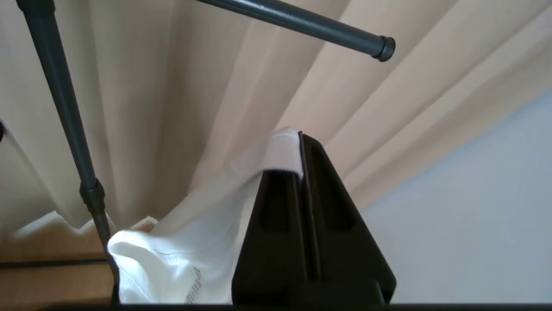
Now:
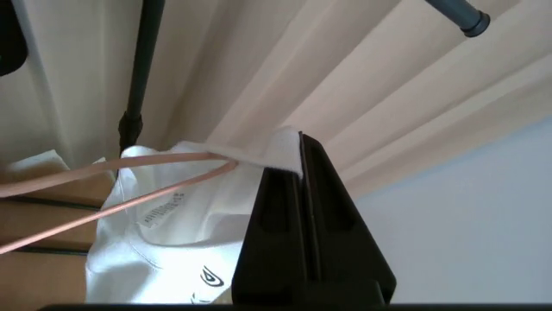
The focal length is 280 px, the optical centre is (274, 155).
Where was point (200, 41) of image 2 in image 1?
[158, 92]
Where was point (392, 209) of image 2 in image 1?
[397, 215]
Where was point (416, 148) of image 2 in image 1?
[406, 150]
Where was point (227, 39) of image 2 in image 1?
[183, 85]
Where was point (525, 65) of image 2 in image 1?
[490, 54]
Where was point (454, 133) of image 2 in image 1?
[441, 130]
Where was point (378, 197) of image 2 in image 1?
[381, 204]
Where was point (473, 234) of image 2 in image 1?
[482, 231]
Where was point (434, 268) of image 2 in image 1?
[449, 272]
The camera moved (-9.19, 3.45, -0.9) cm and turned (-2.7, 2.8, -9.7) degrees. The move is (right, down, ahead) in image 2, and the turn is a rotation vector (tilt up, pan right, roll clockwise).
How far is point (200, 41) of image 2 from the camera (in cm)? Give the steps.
In image 1: (158, 92)
Lens distortion: small
With the camera's turn undone = (158, 92) rotated by (2.7, -2.8, 9.7) degrees = (154, 56)
Shift in x = 154 - 200 = -46 px
Pixels from centre = 154 - 274 = -120 px
Depth = (focal length * move right - pixels from centre * move ahead) / shift = (280 * (-9.19) - (-120) * (-0.9)) / (-46) = (-2573.2 - 108) / (-46) = -2681.2 / (-46) = 58.3 cm
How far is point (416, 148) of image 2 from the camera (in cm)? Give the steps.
In image 1: (406, 150)
Lens distortion: small
With the camera's turn undone = (406, 150) rotated by (2.7, -2.8, 9.7) degrees = (390, 158)
Shift in x = 390 - 416 = -26 px
Pixels from centre = 390 - 274 = 116 px
Depth = (focal length * move right - pixels from centre * move ahead) / shift = (280 * (-9.19) - 116 * (-0.9)) / (-26) = (-2573.2 - (-104.4)) / (-26) = -2468.8 / (-26) = 95.0 cm
